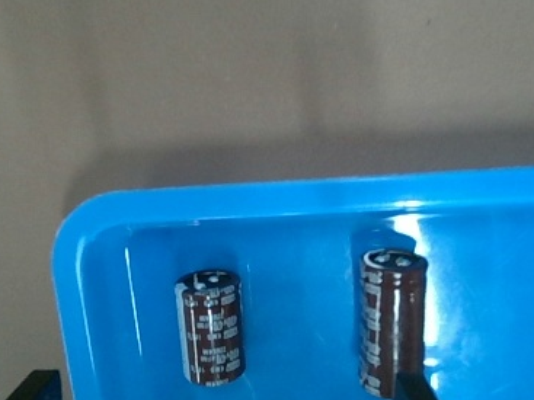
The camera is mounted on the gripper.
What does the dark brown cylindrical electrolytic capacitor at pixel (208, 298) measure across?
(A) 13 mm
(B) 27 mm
B
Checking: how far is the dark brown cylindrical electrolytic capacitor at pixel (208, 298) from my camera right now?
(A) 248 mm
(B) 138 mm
A
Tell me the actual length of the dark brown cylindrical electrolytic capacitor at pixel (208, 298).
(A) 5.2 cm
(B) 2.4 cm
A
